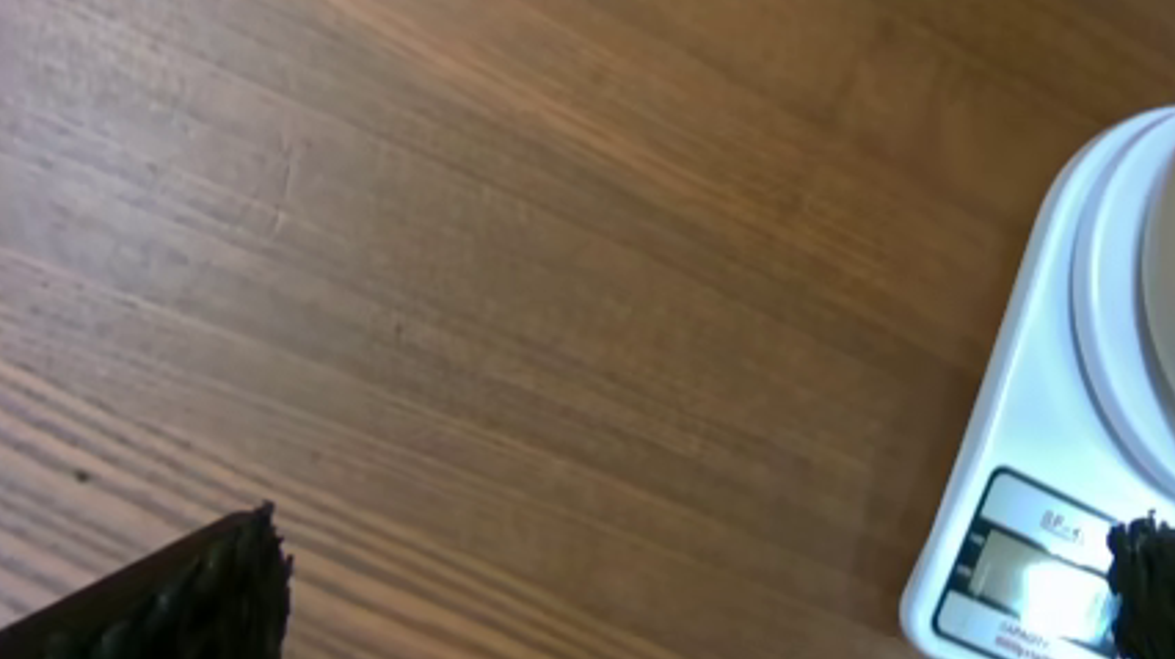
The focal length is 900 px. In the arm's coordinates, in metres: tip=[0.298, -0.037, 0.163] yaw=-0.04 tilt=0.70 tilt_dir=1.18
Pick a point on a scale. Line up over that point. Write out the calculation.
Scale: pixel (1085, 459)
Spot straight below the gripper: (546, 478)
Error right in the image ≈ 0.169 m
Error up in the image ≈ 0.006 m
Image right, in the arm's axes = (cos(yaw), sin(yaw)) = (cos(-0.04), sin(-0.04)) = (0.999, -0.040)
Image up, in the arm's axes = (-sin(yaw), cos(yaw)) = (0.040, 0.999)
Move = error right × image right + error up × image up = 0.169 × (0.999, -0.040) + 0.006 × (0.040, 0.999) = (0.169, -0.001) m
Target = tip + move = (0.298, -0.037) + (0.169, -0.001) = (0.467, -0.038) m
Distance to move = √(0.169² + (-0.001)²) = 0.169 m
Lined up before the move (within 0.02 m)? 0.169 ≥ 0.02, so no
